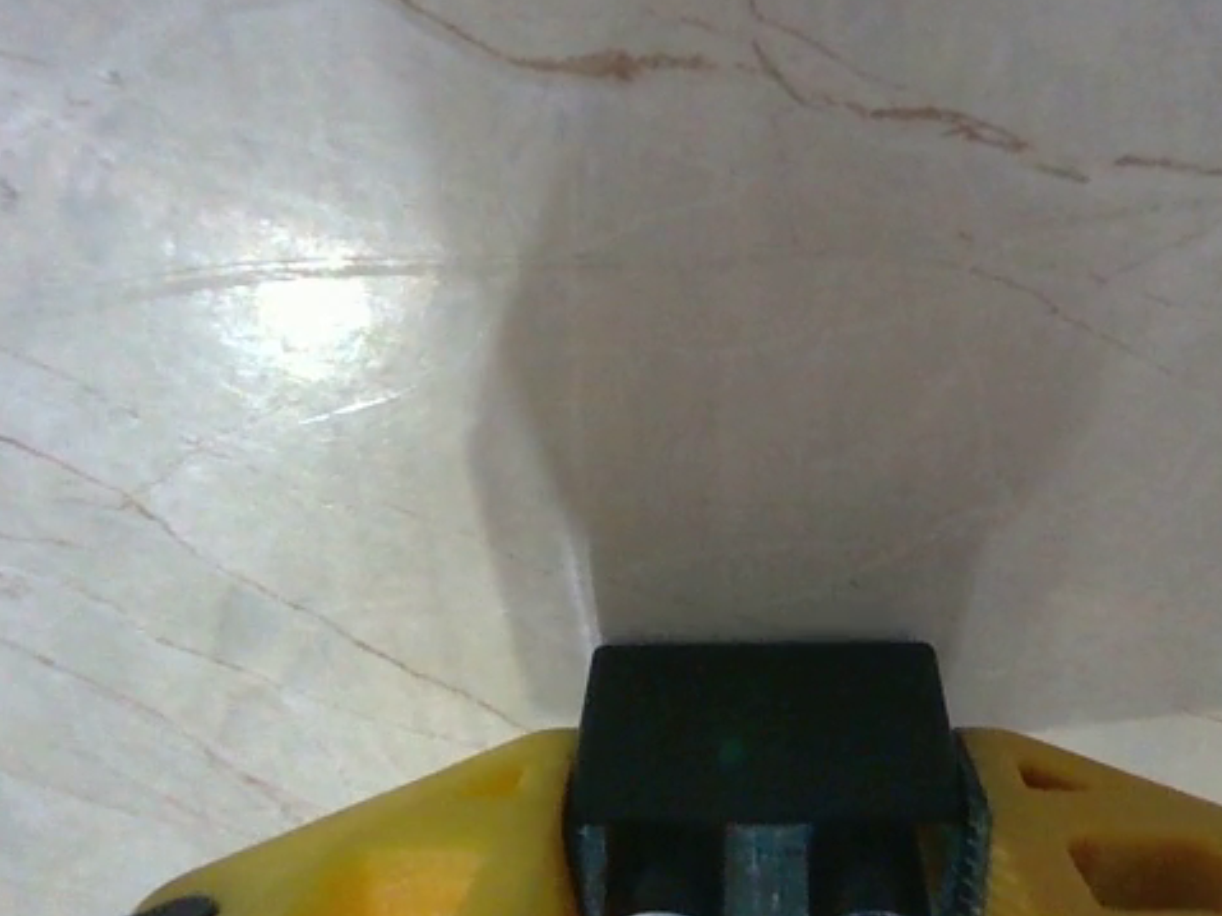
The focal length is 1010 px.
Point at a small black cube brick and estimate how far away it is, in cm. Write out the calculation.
Location: (764, 736)
Opposite edges: (579, 735), (949, 730)
Size in the image = √((949 - 579)² + (735 - 730)²) = 370 px
Actual size ≈ 3.1 cm
Depth = focal length × actual size / size in the image = 1010 × 3.1 / 370 = 8.5 cm
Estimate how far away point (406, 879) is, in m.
0.071
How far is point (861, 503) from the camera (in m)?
0.086
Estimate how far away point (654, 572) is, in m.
0.090
